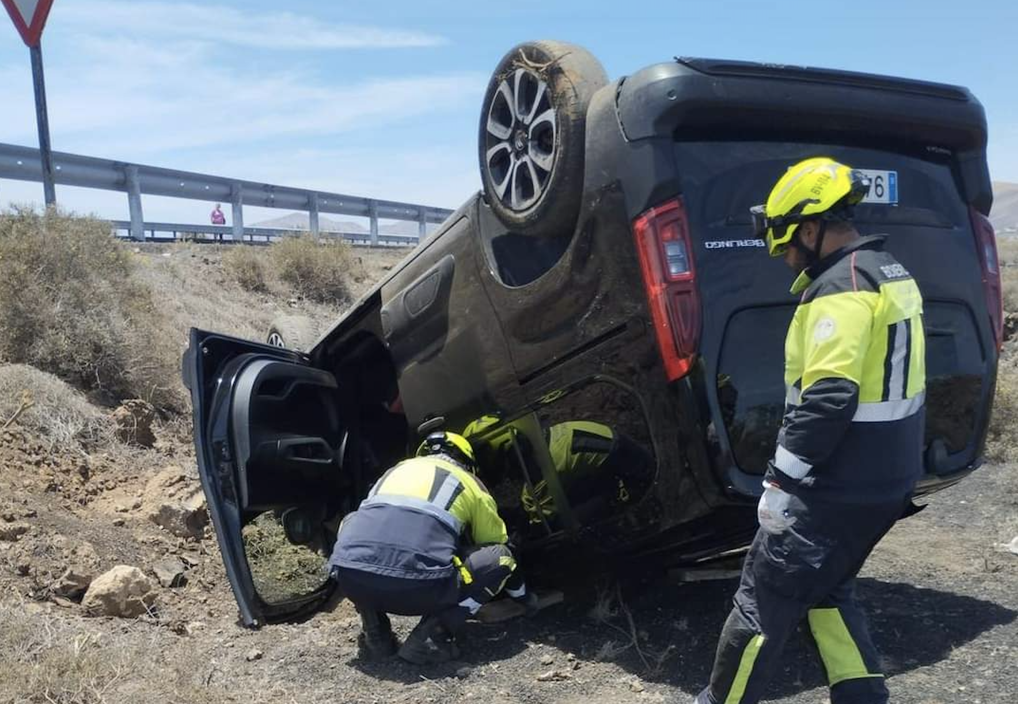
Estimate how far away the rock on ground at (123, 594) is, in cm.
413.3
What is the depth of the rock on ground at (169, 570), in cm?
475.4
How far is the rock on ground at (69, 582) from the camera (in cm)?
418.8
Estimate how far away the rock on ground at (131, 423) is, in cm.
622.7
